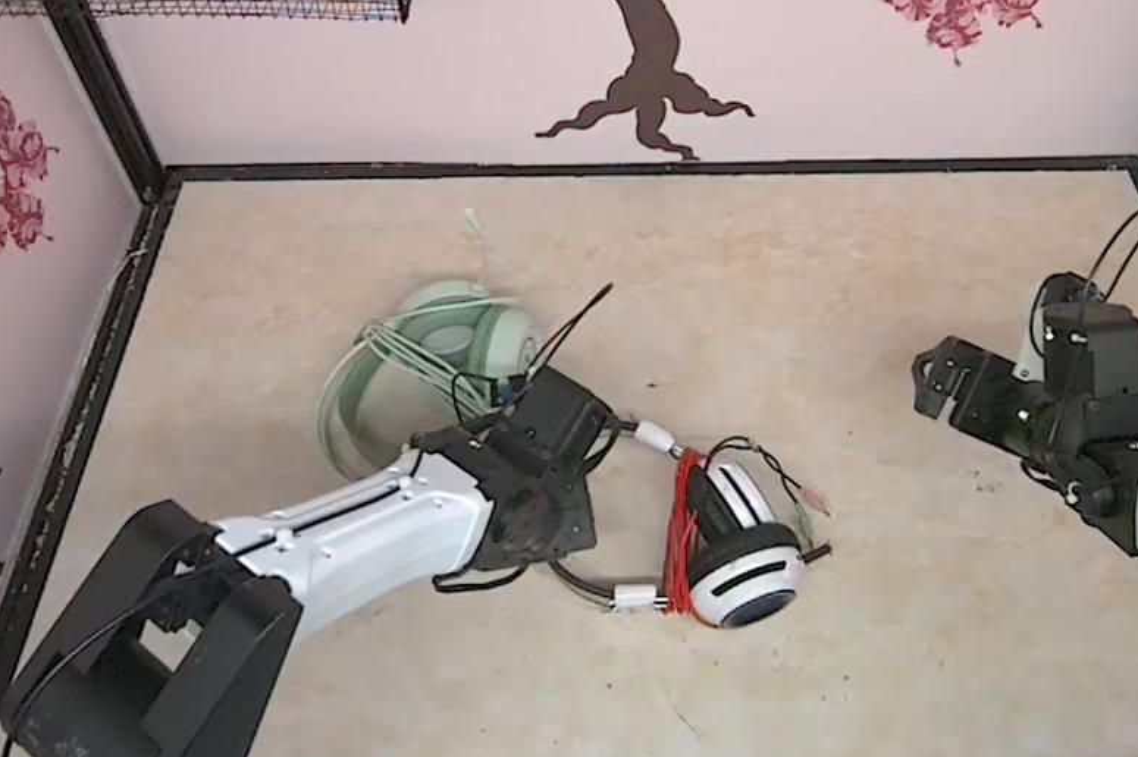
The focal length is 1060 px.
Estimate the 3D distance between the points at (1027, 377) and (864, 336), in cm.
26.5
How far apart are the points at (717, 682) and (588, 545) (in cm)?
17.2
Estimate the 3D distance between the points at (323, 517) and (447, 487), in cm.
9.4
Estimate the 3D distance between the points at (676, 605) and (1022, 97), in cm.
72.6
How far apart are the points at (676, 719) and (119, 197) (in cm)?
85.7
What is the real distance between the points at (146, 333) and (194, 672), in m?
0.72
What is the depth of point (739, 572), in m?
0.83
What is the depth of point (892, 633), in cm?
89.7
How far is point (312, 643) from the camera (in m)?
0.90
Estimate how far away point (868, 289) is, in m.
1.13
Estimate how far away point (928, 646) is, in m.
0.89
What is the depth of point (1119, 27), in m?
1.17
